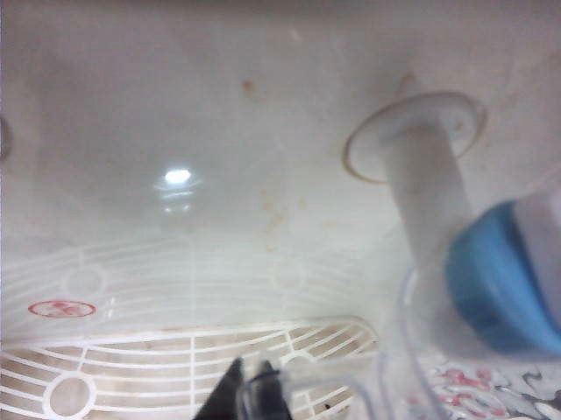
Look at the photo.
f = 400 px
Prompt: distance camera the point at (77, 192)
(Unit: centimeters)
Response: Around 10.1 cm.

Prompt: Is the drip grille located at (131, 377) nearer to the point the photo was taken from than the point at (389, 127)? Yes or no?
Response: No

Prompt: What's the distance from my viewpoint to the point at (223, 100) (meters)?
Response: Roughly 0.080 m.

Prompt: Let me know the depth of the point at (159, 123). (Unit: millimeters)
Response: 83 mm from the camera.

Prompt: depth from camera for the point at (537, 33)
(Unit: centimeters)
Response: Depth: 7.8 cm.

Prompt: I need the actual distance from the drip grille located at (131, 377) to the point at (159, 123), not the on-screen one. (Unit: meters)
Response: Roughly 0.181 m.

